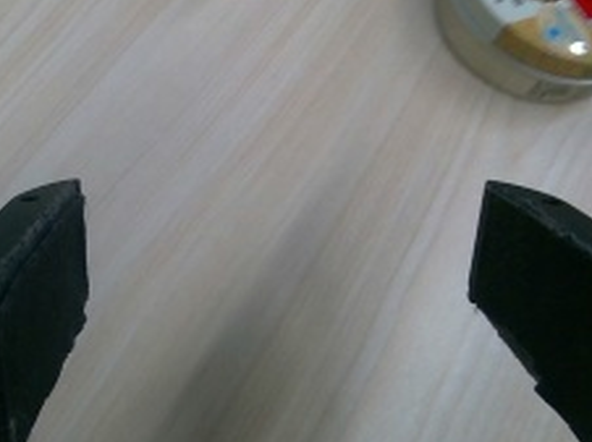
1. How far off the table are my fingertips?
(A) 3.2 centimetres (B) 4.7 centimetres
B
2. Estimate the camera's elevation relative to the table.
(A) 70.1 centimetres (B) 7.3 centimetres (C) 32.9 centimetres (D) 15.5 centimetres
D
